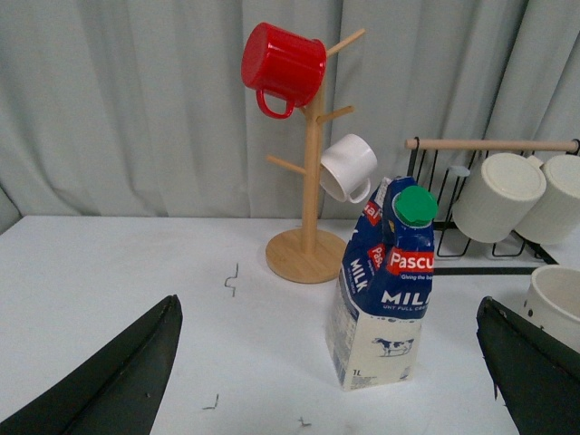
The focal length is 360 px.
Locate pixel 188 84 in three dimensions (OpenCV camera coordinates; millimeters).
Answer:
(-141, -190, 494)

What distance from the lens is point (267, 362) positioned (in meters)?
0.395

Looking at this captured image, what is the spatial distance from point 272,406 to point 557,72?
1.818 ft

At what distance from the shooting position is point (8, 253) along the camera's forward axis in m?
0.554

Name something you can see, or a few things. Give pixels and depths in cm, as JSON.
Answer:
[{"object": "milk", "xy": [385, 309], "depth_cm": 29.5}]

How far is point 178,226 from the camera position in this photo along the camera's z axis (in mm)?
627

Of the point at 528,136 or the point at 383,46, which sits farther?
the point at 528,136

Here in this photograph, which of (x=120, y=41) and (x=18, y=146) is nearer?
(x=120, y=41)

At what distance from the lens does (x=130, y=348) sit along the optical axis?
0.076 meters

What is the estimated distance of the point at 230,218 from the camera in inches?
25.54

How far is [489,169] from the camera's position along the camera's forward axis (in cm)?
44.3

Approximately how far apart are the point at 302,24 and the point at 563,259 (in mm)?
525

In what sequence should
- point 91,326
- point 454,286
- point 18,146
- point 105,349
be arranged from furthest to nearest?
point 18,146
point 454,286
point 91,326
point 105,349

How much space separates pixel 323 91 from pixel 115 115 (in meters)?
0.309

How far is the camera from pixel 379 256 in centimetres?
33.0

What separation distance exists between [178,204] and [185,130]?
146mm

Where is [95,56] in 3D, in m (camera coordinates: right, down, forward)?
(-0.255, -0.218, 0.468)

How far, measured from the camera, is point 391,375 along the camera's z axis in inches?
14.21
